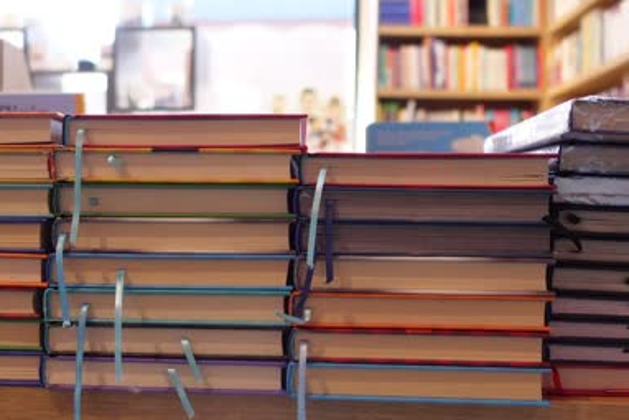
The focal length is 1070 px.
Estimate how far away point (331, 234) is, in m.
0.884
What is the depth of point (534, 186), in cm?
87.8
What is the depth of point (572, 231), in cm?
90.1
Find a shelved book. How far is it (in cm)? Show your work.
Location: (428, 312)
Endpoints: (290, 305), (544, 312)
Size in pixels = √((544 - 290)² + (312 - 305)²) = 254 px
Actual size ≈ 21.0 cm
Depth = focal length · actual size / size in pixels = 1070 · 21.0 / 254 = 88.5 cm
